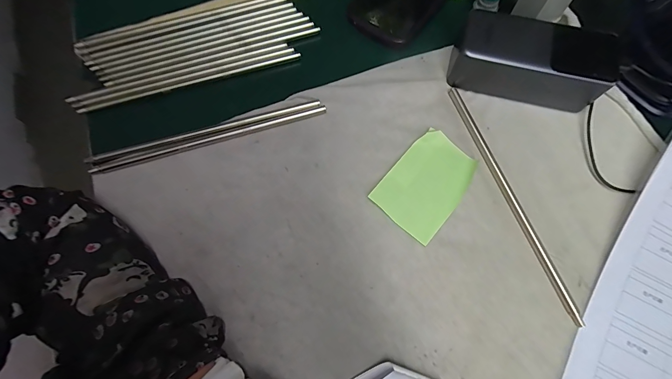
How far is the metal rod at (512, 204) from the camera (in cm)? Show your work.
Edge pixels: (450, 88), (581, 327)
Physical span ~ 23.9 cm
Span in pixels = sqrt((581 - 450)**2 + (327 - 88)**2) = 273 px
Focal length ~ 330 px
Distance = focal length * physical span / span in pixels = 330 * 23.9 / 273 = 28.9 cm
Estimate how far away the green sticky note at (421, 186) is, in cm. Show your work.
Edge pixels: (460, 149), (395, 223)
Physical span ~ 8.7 cm
Span in pixels = sqrt((460 - 395)**2 + (223 - 149)**2) = 98 px
Distance = focal length * physical span / span in pixels = 330 * 8.7 / 98 = 29.3 cm
